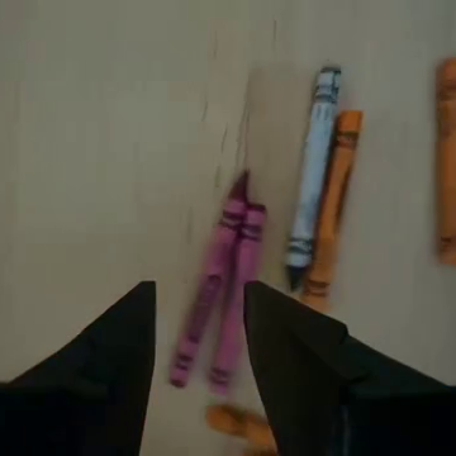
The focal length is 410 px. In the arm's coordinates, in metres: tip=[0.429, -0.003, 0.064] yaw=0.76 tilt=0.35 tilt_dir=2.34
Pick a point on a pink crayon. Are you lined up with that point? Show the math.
Pink crayon: at (219, 253)
Going straight down, the gripper lands at: (196, 278)
Offset right in the image ≈ 0.010 m
Offset up in the image ≈ 0.010 m
Image right, in the arm's axes = (cos(yaw), sin(yaw)) = (cos(0.76), sin(0.76)) = (0.725, 0.689)
Image up, in the arm's axes = (-sin(yaw), cos(yaw)) = (-0.689, 0.725)
Move = offset right × image right + offset up × image up = 0.010 × (0.725, 0.689) + 0.010 × (-0.689, 0.725) = (0.000, 0.014) m
Goal = tip + move = (0.429, -0.003) + (0.000, 0.014) = (0.429, 0.011) m
Distance to move = √(0.000² + 0.014²) = 0.014 m
Lined up (within 0.02 m)? 0.014 < 0.02, so yes
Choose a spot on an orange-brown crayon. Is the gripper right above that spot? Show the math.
Orange-brown crayon: at (452, 233)
Going straight down, the gripper lands at: (196, 278)
Offset right in the image ≈ 0.104 m
Offset up in the image ≈ 0.018 m
Image right, in the arm's axes = (cos(yaw), sin(yaw)) = (cos(0.76), sin(0.76)) = (0.725, 0.689)
Image up, in the arm's axes = (-sin(yaw), cos(yaw)) = (-0.689, 0.725)
Move = offset right × image right + offset up × image up = 0.104 × (0.725, 0.689) + 0.018 × (-0.689, 0.725) = (0.063, 0.085) m
Goal = tip + move = (0.429, -0.003) + (0.063, 0.085) = (0.492, 0.082) m
Distance to move = √(0.063² + 0.085²) = 0.106 m
Lined up (within 0.02 m)? 0.106 ≥ 0.02, so no
